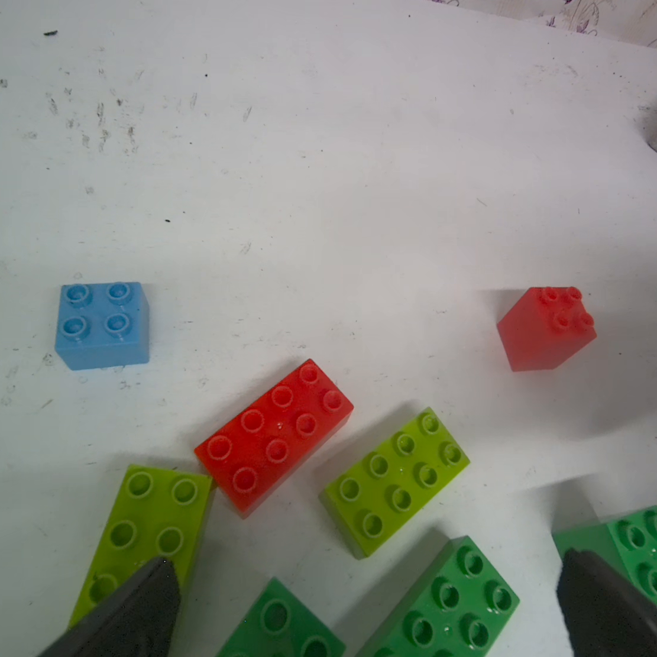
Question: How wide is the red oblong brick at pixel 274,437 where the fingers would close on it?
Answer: approximately 1.2 in

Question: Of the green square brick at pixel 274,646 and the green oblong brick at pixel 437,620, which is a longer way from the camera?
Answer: the green oblong brick

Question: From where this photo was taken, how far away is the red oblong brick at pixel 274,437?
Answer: approximately 6.8 in

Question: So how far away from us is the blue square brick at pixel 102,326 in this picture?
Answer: approximately 6.8 in

